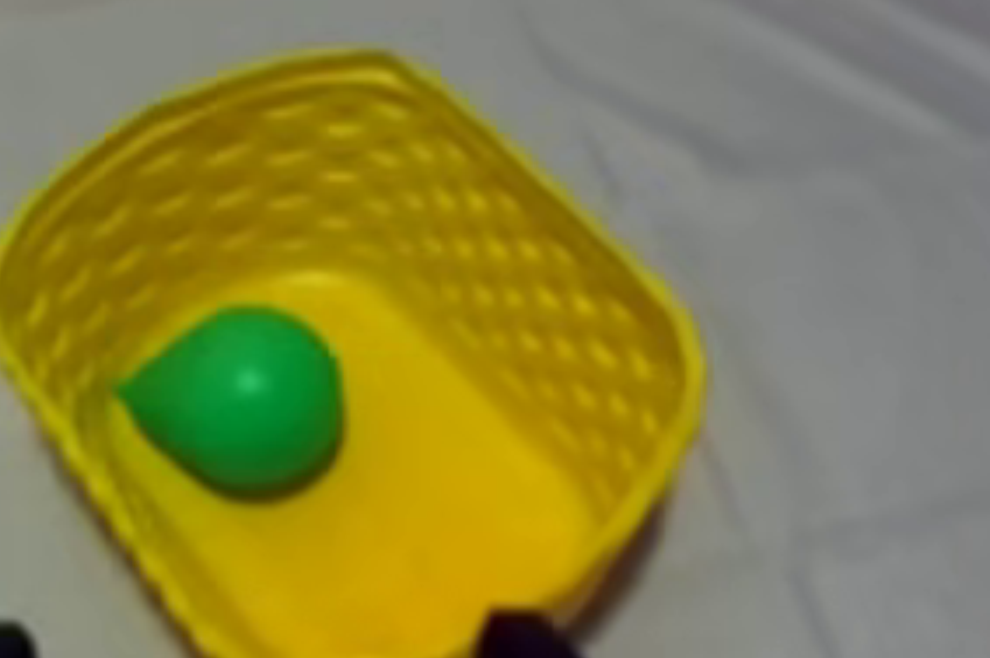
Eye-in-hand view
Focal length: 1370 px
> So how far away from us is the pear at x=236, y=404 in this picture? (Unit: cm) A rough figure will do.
47 cm
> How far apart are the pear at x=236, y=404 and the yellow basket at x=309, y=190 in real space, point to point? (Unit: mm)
94 mm
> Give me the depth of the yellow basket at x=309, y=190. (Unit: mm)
512 mm
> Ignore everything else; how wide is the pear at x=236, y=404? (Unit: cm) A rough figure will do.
7 cm
